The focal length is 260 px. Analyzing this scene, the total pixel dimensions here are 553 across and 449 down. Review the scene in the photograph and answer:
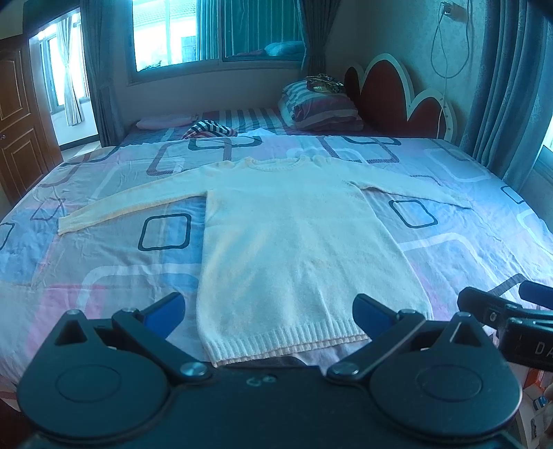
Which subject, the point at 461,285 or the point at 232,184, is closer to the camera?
the point at 461,285

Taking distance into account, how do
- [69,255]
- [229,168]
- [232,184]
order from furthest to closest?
[229,168] > [232,184] > [69,255]

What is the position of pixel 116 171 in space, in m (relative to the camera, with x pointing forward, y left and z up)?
(0.688, 0.483, 0.198)

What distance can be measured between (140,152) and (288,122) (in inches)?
49.42

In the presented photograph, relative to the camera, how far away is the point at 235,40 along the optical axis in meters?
1.985

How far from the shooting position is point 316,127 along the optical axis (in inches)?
65.01

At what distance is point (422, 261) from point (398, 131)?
1.361 m

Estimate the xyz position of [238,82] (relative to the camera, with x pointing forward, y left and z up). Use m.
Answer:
(1.991, 0.285, 1.348)

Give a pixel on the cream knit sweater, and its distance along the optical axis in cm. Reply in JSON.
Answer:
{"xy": [297, 235], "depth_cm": 48.0}

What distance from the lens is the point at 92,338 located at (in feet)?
0.219

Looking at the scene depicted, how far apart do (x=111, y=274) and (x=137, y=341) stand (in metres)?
0.399

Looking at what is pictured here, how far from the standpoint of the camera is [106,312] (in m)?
0.331

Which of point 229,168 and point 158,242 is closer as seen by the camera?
point 158,242

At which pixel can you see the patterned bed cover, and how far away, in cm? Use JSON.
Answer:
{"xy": [104, 249], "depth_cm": 43.4}

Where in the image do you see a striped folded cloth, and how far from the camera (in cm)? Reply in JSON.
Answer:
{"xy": [211, 130], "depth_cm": 125.3}

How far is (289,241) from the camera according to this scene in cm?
46.6

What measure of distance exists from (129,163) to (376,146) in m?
0.861

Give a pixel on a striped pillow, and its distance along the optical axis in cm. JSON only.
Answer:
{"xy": [321, 107], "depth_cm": 159.3}

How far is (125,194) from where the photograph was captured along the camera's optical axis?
0.586m

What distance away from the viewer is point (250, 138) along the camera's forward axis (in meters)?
0.860

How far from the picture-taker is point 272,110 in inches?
82.36
